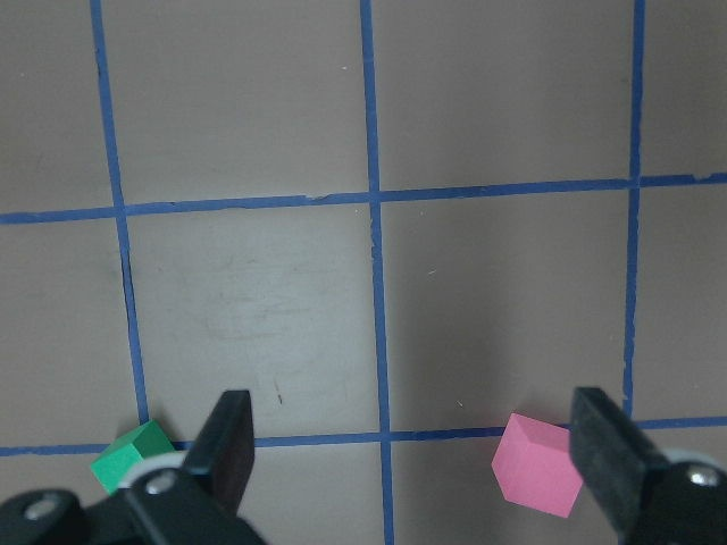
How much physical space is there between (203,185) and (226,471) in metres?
0.403

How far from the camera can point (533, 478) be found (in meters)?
0.470

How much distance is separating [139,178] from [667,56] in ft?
1.583

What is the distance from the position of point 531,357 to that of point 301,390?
0.734 ft

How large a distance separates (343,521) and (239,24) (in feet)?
1.589

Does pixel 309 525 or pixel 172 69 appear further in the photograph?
pixel 309 525

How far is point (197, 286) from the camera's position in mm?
500

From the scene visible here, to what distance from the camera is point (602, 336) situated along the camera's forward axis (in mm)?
507

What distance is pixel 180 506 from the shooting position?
0.302ft

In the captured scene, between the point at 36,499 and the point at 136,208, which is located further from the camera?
the point at 136,208

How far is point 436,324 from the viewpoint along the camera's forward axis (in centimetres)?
50.5

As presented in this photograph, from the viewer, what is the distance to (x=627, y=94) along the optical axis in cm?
46.9

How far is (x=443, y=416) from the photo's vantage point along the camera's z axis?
521 mm

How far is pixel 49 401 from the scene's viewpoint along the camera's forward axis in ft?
1.704

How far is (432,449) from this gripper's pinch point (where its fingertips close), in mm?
395

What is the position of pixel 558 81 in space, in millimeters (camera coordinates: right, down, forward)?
(164, -167, 467)

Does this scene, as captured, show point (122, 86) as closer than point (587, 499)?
Yes

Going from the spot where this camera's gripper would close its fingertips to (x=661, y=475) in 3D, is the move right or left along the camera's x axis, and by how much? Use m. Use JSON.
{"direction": "right", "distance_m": 0.046}

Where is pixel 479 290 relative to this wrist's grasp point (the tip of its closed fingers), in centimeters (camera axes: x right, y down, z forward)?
(9.0, -2.0, 34.0)

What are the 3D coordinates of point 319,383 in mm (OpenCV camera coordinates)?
(-51, 109, 516)

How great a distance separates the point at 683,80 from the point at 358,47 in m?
0.288

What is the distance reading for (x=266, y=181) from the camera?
1.584 ft

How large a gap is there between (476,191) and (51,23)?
402mm

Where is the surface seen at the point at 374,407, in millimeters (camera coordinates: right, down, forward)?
(2, 133, 519)

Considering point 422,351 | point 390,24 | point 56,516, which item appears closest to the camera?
point 56,516

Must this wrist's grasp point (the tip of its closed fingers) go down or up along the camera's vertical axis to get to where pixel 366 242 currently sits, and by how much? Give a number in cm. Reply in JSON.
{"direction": "up", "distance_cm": 6.5}

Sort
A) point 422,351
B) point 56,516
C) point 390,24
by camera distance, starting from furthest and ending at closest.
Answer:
point 422,351 > point 390,24 > point 56,516
